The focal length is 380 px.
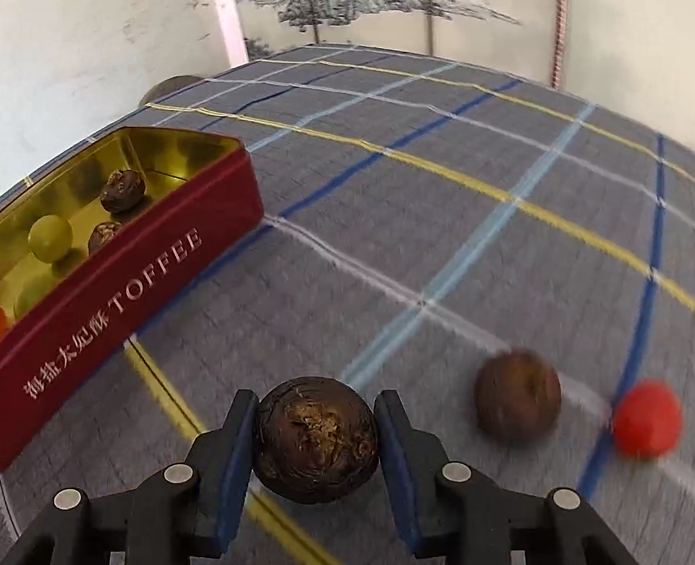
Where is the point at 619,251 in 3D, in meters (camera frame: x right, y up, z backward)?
(0.167, 0.021, -0.189)

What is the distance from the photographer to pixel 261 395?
0.14 metres

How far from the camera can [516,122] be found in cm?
32.1

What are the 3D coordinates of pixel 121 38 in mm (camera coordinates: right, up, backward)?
(-916, 1055, -1149)

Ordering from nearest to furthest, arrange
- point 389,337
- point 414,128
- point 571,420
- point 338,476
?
point 338,476, point 571,420, point 389,337, point 414,128

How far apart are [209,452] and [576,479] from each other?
126 millimetres

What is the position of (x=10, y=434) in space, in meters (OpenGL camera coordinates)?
(-0.157, -0.069, -0.114)

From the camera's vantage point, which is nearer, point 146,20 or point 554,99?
point 554,99

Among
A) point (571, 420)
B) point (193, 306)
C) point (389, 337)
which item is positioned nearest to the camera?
point (571, 420)

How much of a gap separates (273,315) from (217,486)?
0.349 ft

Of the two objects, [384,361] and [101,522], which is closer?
[101,522]

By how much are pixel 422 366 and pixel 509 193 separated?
0.15 metres

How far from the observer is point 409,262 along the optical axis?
0.19m

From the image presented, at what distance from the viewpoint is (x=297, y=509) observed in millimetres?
111

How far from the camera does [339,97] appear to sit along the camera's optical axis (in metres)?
0.38

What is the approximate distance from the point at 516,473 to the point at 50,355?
0.20 meters

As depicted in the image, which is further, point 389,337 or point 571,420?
point 389,337

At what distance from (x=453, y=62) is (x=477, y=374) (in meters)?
0.52

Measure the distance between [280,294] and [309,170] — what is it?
0.12 metres

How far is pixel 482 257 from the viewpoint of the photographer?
0.19 meters

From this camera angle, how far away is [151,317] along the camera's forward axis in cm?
17.6

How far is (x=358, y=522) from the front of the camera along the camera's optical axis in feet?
0.35

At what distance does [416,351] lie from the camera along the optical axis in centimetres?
15.4
